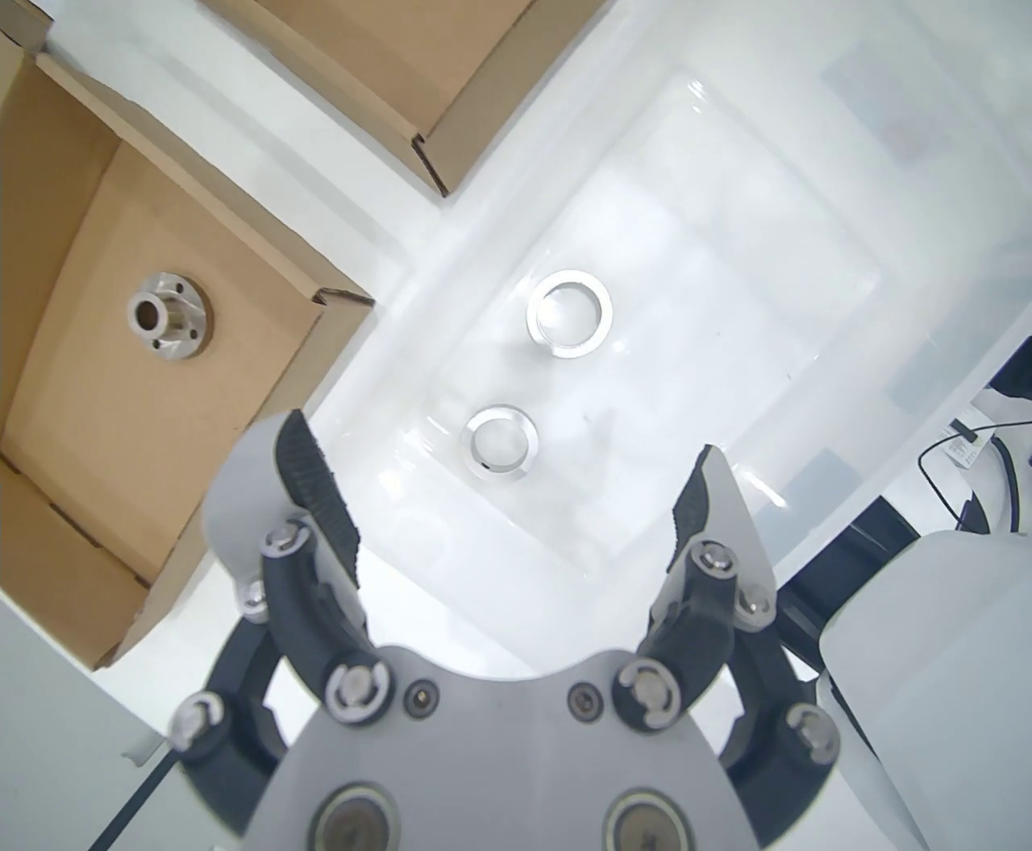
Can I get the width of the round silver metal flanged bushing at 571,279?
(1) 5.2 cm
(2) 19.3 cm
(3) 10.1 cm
(1)
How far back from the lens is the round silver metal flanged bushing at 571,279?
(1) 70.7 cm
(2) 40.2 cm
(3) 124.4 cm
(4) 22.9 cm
(4)
